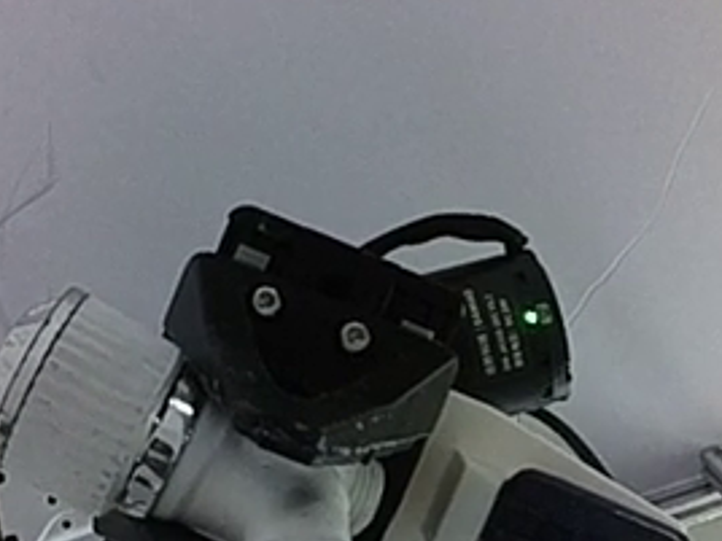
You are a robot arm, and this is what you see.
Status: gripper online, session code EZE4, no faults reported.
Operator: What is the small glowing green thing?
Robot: An indicator light
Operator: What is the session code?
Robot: EZE4
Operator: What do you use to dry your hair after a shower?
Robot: A towel or hair dryer
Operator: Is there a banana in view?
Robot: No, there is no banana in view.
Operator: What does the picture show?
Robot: It shows a black bracket with two screws, a black device with a lit green light and white printing, and white and beige parts against a plain grey surface.
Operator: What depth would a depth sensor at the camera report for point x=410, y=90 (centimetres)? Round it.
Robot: 71
